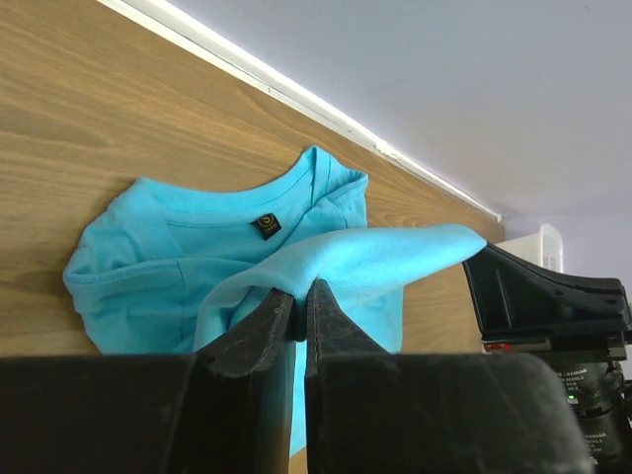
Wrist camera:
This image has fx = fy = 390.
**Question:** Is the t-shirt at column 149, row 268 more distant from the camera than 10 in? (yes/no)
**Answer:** No

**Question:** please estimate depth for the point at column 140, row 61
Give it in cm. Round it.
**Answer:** About 21 cm

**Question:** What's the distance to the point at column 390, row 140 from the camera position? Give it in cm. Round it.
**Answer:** About 44 cm

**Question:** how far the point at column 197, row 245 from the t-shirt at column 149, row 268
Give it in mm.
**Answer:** About 40 mm

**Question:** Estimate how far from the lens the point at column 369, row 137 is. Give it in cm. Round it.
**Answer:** About 41 cm

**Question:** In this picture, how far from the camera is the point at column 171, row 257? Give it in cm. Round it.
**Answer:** About 22 cm

